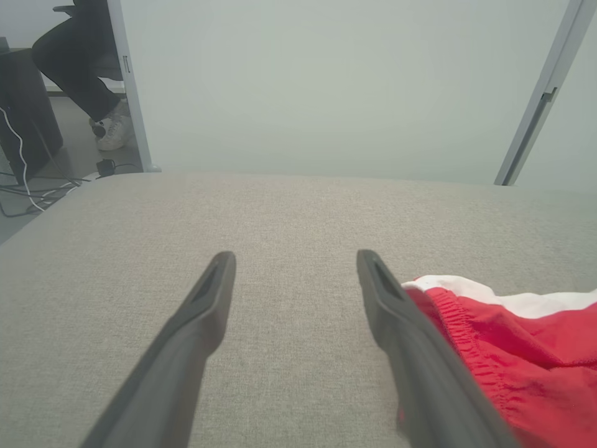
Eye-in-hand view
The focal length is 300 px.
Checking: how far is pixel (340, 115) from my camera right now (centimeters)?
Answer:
77.9 centimeters
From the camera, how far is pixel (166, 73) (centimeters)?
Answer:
72.9 centimeters
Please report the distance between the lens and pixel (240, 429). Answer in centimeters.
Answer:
19.6 centimeters
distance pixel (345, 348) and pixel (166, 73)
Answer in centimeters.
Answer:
75.3 centimeters
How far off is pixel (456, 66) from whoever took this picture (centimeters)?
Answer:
71.5 centimeters
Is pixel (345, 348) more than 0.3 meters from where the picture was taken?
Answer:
no
